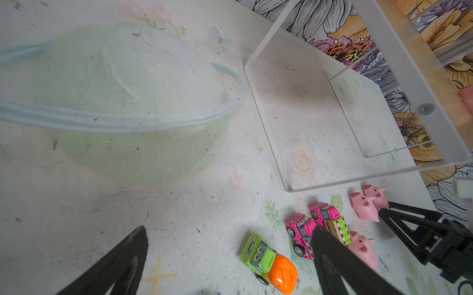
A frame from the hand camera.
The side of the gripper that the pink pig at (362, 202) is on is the right.
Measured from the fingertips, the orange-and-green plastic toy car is 4 inches away.
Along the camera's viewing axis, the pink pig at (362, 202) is 11 inches out.
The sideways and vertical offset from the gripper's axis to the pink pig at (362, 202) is 9 inches right and 5 inches down.
